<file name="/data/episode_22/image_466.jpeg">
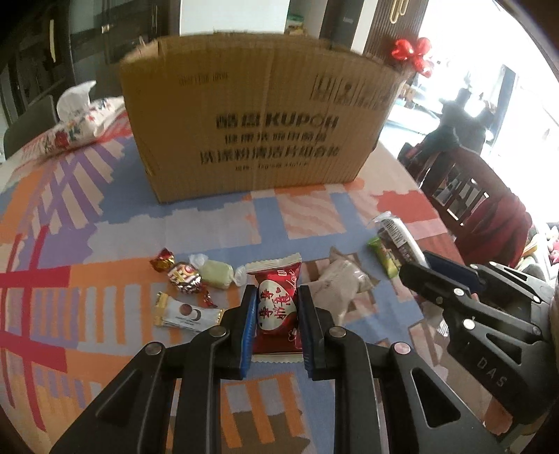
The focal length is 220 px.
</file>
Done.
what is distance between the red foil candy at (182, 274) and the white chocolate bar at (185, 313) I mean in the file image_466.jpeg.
approx. 2.9 cm
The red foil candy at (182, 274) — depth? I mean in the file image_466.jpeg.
approx. 14.7 cm
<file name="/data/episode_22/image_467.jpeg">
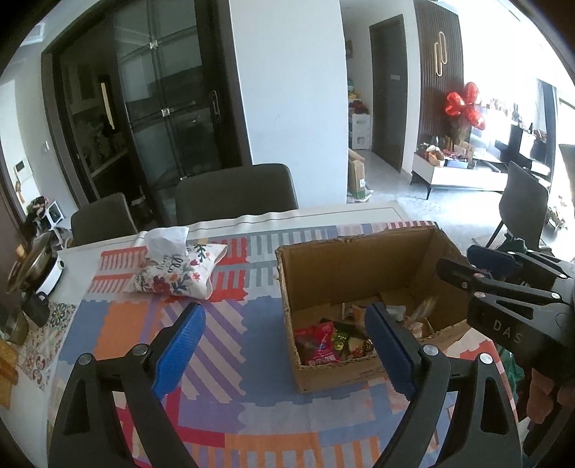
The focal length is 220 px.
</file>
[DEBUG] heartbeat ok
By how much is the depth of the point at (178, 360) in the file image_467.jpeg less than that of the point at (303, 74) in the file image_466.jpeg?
3.8 cm
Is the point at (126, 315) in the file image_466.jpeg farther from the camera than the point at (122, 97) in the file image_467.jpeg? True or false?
false
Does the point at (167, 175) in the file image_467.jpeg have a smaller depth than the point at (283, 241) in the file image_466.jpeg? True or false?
false
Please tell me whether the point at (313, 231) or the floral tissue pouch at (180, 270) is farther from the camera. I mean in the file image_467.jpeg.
the point at (313, 231)
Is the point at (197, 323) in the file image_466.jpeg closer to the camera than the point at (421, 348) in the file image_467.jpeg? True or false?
false
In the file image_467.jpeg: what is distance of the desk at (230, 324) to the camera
approx. 35.5 cm
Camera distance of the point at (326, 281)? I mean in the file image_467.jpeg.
approx. 30.8 cm
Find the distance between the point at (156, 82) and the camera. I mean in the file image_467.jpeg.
approx. 91.3 cm
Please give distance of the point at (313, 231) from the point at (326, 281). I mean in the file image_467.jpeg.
approx. 21.5 cm
